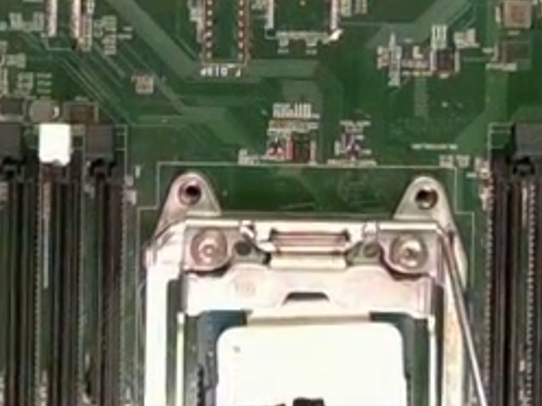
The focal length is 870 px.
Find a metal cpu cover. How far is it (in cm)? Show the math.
Location: (307, 282)
Endpoints: (147, 350), (464, 350)
Size in pixels = 464 - 147 = 317 px
Actual size ≈ 7.5 cm
Distance from the camera = focal length * actual size / size in pixels = 870 * 7.5 / 317 = 20.6 cm
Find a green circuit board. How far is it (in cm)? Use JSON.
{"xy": [287, 49], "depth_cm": 20.8}
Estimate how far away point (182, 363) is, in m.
0.203
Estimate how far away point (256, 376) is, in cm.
19.8
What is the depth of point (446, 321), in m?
0.204
